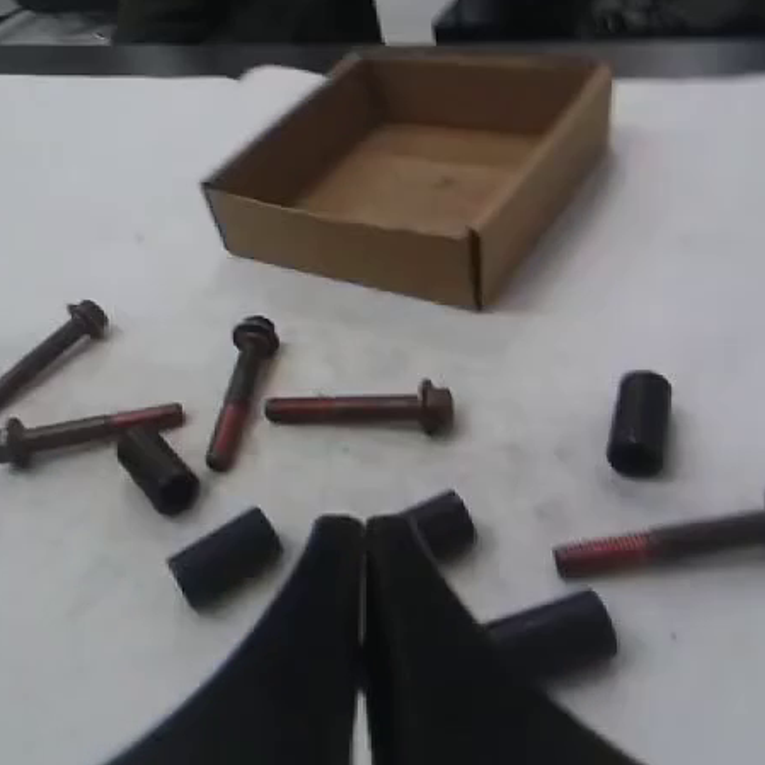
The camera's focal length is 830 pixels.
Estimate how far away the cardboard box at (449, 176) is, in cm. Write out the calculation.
Real span ~ 16.9 cm
Edge pixels: (232, 159), (574, 187)
Apparent span = sqrt((574 - 232)**2 + (187 - 159)**2) = 343 px
Distance = focal length * real span / apparent span = 830 * 16.9 / 343 = 40.9 cm
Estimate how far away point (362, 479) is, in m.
0.300
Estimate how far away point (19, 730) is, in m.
0.249
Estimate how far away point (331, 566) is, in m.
0.099
